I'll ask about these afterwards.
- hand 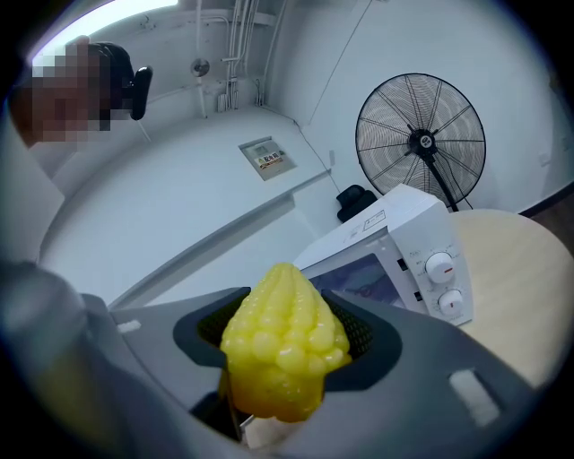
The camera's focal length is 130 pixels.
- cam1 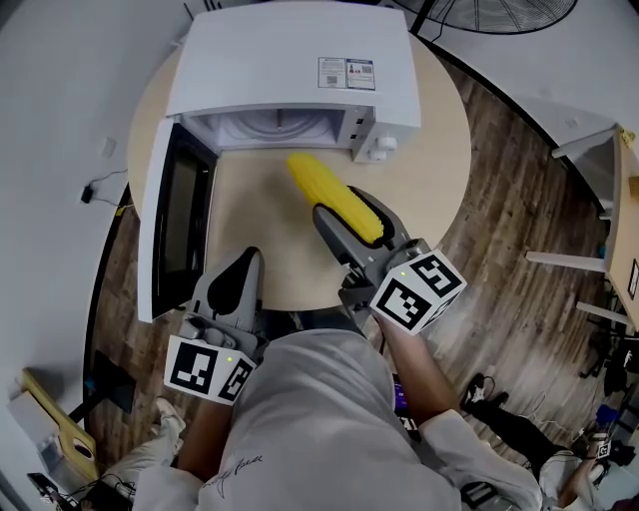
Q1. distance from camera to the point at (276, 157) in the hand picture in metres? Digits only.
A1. 1.44

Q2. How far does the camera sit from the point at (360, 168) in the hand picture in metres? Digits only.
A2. 1.31

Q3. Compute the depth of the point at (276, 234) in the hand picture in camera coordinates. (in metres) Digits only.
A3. 1.29

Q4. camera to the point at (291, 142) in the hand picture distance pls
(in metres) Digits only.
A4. 1.53

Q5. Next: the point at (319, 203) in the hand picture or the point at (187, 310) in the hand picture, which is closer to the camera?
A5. point at (187, 310) in the hand picture

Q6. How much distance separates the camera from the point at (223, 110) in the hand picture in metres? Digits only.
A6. 1.46

